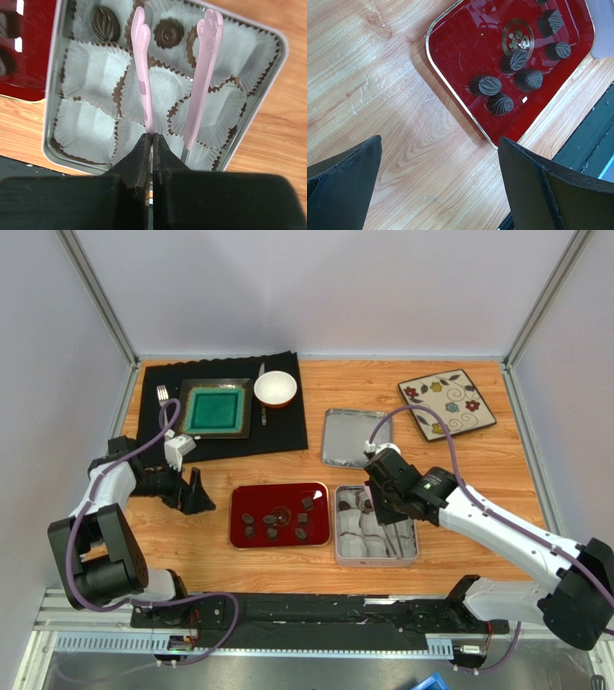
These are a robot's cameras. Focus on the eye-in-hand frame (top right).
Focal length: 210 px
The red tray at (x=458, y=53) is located 5 inches from the end effector's fingertips.
